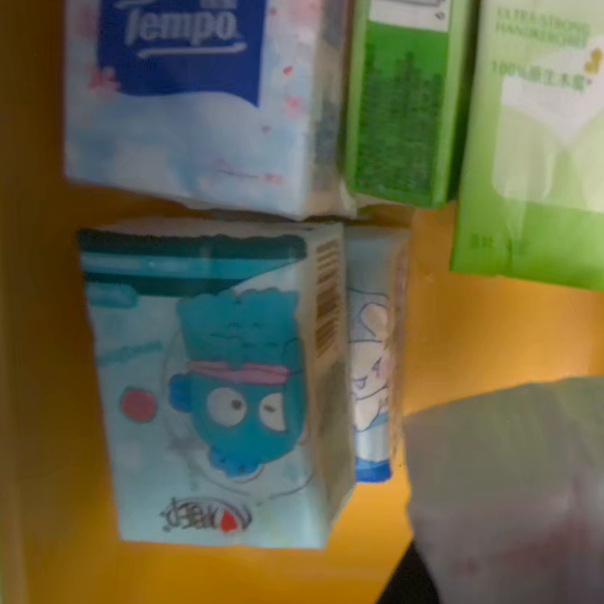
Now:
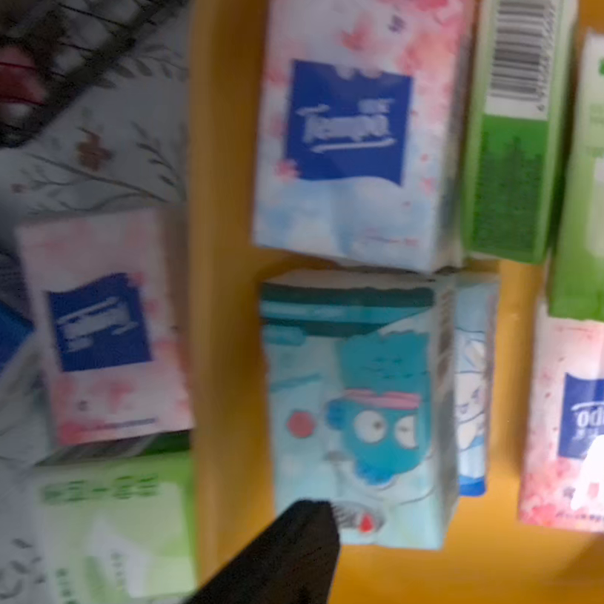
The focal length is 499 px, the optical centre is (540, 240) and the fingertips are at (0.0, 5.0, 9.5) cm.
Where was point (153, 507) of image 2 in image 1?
out of view
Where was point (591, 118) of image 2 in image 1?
[497, 26]
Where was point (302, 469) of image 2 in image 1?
[143, 460]
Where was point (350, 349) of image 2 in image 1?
[196, 311]
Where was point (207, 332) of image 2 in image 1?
out of view
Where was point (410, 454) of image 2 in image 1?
[280, 439]
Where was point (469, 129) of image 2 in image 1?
[353, 42]
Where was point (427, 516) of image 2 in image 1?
[305, 510]
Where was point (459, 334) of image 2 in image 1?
[353, 296]
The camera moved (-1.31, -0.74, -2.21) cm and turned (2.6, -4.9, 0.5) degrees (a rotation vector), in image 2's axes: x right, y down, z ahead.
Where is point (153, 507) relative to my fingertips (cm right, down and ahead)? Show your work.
Match in image 1: out of view, so can't triangulate
Depth ≈ 17.3 cm
Right of the camera ≈ -13.5 cm
Down from the camera ≈ 8.7 cm
Offset = (right, down, depth) − fingertips = (-13.5, 8.7, 17.3) − (0.0, 5.0, 9.5) = (-13.5, 3.7, 7.8) cm
Between the fingers? no
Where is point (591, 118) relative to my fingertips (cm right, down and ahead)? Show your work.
Match in image 1: (497, 26)
Lens distortion: small
With the camera's turn undone = (497, 26) rotated by (-2.6, 4.9, -0.5) degrees = (538, 53)
Shift in y = 53 − 118 = -65 px
Pixels from centre = 53 − 240 = -187 px
Depth = (focal length × move down − pixels from centre × move ahead) / shift = (499 × (-0.74) − (-187) × (-2.21)) / (-65) = (-369.26 − 413.27) / (-65) = -782.53 / (-65) = 12.0 cm
Right of the camera = (x − centre x) × depth / focal length = (591 − 540) × 12.0 / 499 = 1.2 cm
Down from the camera = (y − centre y) × depth / focal length = (118 − 240) × 12.0 / 499 = -2.9 cm
Offset = (right, down, depth) − fingertips = (1.2, -2.9, 12.0) − (0.0, 5.0, 9.5) = (1.2, -7.9, 2.5) cm
Between the fingers? no
